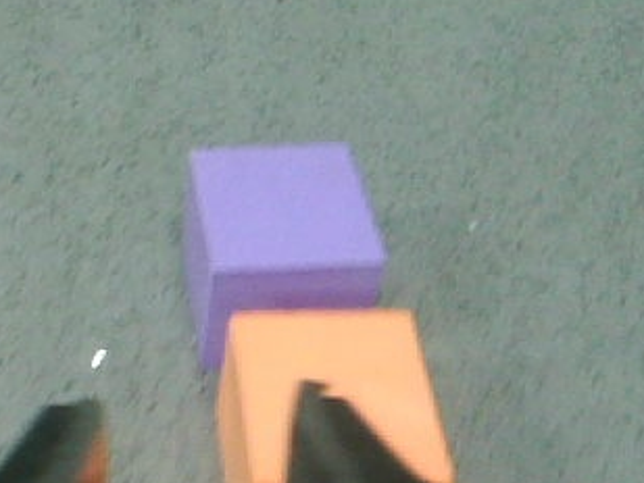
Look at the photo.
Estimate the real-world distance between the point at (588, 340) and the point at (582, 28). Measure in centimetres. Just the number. 21.7
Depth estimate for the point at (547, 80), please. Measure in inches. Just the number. 20.9
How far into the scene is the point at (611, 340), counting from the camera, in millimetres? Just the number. 420
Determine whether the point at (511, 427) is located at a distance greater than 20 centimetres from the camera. Yes
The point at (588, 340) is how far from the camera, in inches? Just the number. 16.5
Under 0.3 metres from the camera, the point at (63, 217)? No
